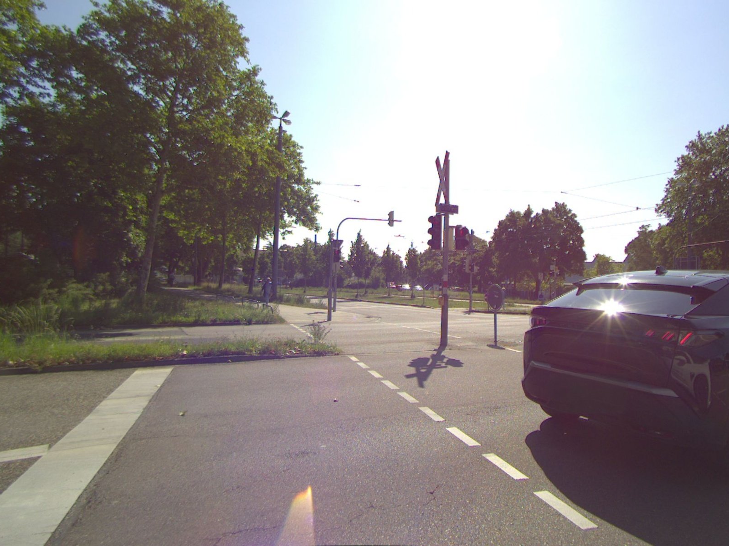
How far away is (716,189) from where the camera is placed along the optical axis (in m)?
45.0

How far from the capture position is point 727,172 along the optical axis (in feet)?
153

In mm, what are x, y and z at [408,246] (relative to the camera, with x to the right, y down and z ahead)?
(5288, -3078, 54327)

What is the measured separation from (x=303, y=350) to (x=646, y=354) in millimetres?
6159

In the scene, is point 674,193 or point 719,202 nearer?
point 719,202

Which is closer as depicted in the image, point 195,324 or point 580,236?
point 195,324

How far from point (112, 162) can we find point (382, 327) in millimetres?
17416

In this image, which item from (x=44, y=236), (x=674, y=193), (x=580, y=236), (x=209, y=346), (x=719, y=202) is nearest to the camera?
(x=209, y=346)

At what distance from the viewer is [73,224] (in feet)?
73.5

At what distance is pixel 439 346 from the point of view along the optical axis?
9613 millimetres

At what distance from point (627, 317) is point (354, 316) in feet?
52.8

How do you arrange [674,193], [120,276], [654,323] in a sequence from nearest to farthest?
[654,323]
[120,276]
[674,193]

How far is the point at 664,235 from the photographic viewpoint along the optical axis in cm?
4983

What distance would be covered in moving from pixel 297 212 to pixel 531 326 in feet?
113

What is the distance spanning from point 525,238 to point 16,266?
5213 centimetres

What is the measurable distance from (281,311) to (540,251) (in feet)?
151

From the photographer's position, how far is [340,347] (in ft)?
29.4

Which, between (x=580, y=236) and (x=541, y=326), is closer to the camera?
(x=541, y=326)

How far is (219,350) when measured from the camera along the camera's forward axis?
7796 millimetres

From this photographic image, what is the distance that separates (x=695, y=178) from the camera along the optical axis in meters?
46.0

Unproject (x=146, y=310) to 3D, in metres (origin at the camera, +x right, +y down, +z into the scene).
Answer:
(-7.45, 1.22, 15.40)

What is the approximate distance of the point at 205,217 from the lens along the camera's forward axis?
109 ft

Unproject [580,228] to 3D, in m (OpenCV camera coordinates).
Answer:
(29.22, -5.83, 60.64)
